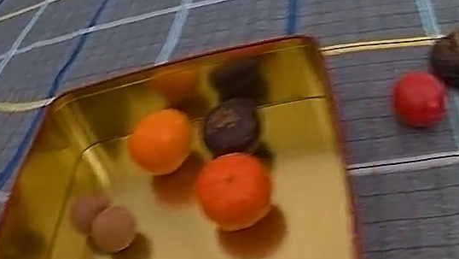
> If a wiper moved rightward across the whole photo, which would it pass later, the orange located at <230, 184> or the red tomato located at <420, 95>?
the red tomato
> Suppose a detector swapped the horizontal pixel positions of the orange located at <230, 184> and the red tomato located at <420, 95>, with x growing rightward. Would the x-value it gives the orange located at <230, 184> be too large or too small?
too large
